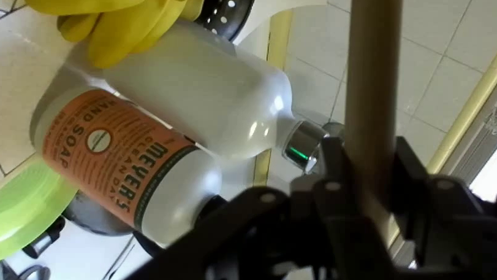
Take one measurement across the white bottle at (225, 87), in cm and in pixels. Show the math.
Real size ≈ 7.1 cm
Opposite edges: (195, 140), (246, 52)
Size in the image = √((246 − 195)² + (140 − 52)²) = 102 px
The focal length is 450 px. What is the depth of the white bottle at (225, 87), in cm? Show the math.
Depth = focal length × real size / size in the image = 450 × 7.1 / 102 = 31.3 cm
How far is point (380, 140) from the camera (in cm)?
14.5
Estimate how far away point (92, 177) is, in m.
0.295
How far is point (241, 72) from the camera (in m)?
0.304
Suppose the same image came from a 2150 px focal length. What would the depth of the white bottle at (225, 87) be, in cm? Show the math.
Depth = focal length × real size / size in the image = 2150 × 7.1 / 102 = 149.7 cm
